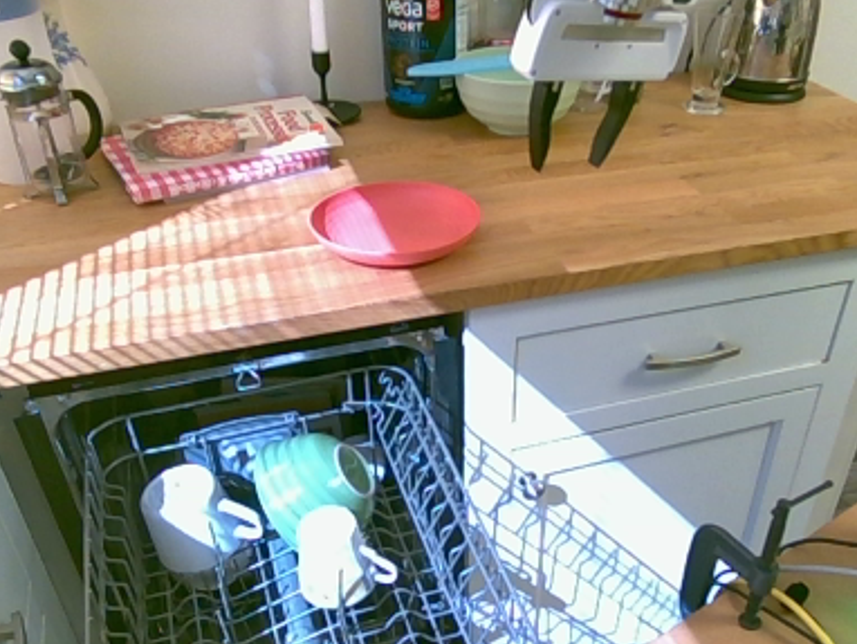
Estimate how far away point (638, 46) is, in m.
0.880
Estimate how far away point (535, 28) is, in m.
0.806
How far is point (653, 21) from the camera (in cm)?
86.8
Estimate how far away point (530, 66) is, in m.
0.821
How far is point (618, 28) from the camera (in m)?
0.854
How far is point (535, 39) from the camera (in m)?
0.808
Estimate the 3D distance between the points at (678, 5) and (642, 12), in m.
0.037
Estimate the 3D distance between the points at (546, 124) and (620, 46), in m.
0.103
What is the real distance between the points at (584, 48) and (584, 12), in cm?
3.5
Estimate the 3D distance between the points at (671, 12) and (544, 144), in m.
0.176
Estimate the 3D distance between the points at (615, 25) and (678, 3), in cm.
6.7
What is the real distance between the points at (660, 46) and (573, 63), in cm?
11.7
